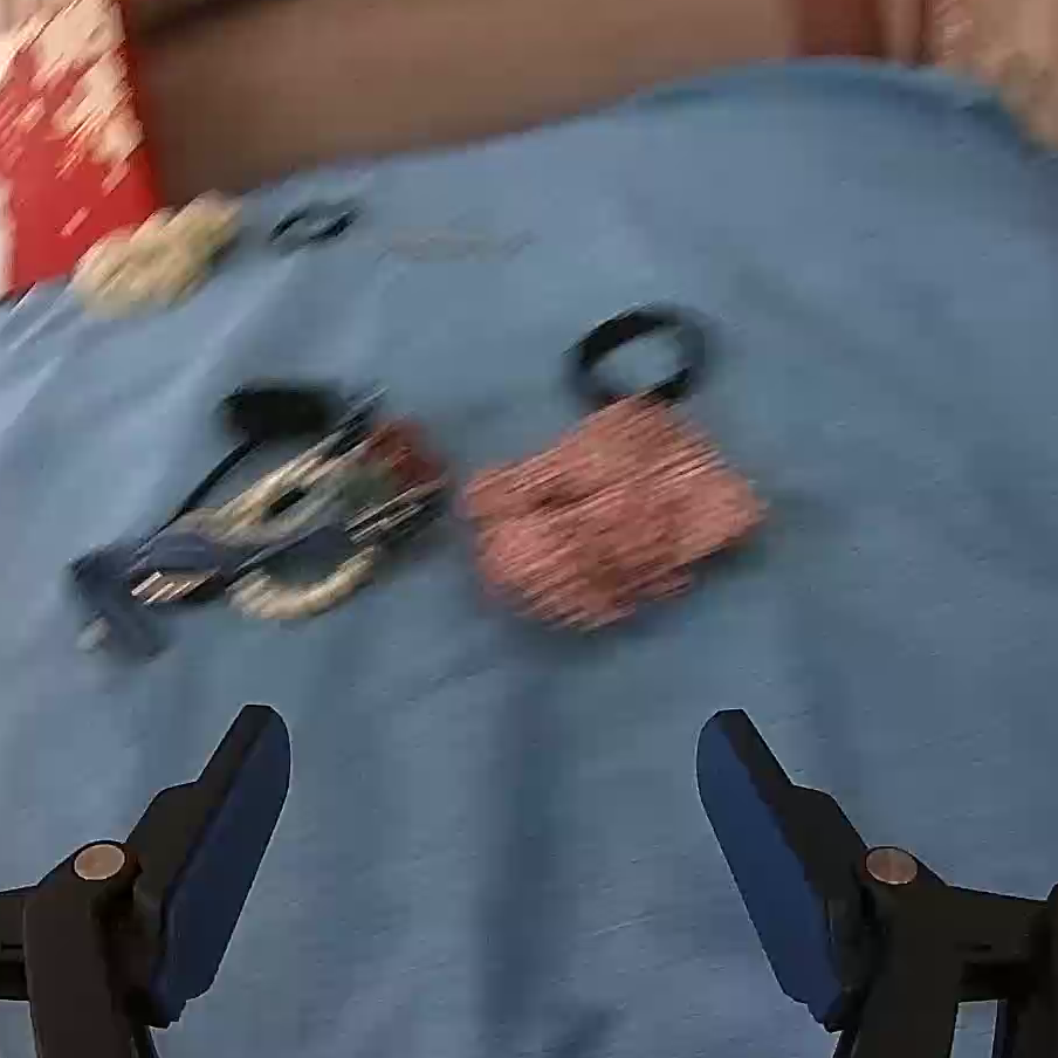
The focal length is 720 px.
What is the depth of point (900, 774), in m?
0.168
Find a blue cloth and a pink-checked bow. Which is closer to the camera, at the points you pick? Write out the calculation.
Blue cloth: at (912, 282), depth ≈ 29.4 cm
Pink-checked bow: at (611, 516), depth ≈ 21.2 cm
Comparison: 21.2 < 29.4
Closer to the camera: pink-checked bow
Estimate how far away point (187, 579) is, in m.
0.262
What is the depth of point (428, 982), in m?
0.162
